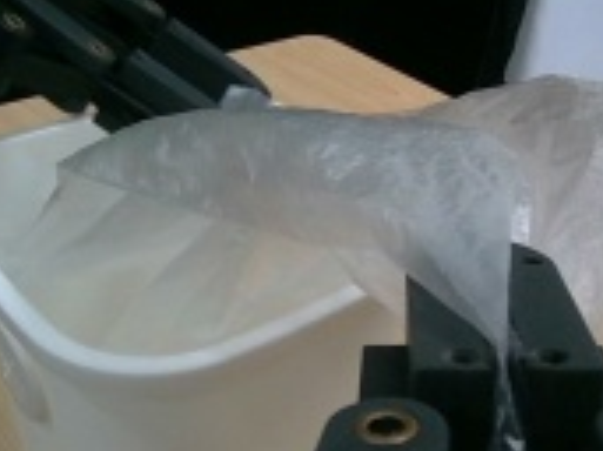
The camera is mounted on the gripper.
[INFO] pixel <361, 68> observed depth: 29 inches
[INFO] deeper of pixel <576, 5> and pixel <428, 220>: pixel <576, 5>
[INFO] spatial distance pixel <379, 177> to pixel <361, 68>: 25 inches
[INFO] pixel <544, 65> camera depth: 77 inches
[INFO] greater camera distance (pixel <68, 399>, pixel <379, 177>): pixel <68, 399>
